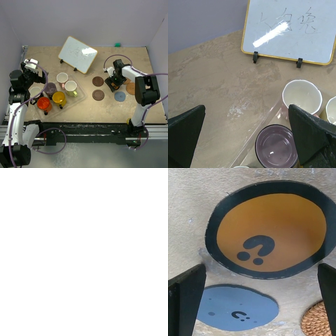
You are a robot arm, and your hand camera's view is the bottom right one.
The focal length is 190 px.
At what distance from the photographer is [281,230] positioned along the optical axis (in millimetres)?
125

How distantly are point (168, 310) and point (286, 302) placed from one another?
0.391 ft

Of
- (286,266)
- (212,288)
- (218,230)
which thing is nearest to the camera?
(218,230)

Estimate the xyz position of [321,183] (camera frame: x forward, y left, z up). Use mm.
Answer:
(103, -39, 38)

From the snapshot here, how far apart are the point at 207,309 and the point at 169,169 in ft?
0.45

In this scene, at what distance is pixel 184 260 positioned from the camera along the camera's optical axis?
0.490 ft

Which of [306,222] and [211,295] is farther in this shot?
[211,295]

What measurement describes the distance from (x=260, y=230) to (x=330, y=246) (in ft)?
0.17

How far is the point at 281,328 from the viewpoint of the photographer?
0.22 meters

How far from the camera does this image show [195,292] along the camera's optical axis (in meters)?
0.13

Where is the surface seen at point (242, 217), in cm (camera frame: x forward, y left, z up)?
(11.9, 0.6, 2.2)

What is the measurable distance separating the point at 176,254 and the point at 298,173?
0.338 feet

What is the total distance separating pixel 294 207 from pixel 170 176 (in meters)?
0.07

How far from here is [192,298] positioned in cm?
12.6

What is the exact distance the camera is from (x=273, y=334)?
0.768 ft

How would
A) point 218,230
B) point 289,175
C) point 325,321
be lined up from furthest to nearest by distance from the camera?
point 325,321 → point 218,230 → point 289,175

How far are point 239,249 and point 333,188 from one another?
7.4 cm

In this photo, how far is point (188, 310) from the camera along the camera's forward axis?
4.68 inches

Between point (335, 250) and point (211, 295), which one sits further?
point (211, 295)

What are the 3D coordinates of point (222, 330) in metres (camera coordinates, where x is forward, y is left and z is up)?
(0.231, 0.035, -0.094)

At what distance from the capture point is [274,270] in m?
0.15

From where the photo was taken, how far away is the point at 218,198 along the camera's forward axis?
0.368 feet

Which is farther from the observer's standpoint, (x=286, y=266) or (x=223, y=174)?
(x=286, y=266)
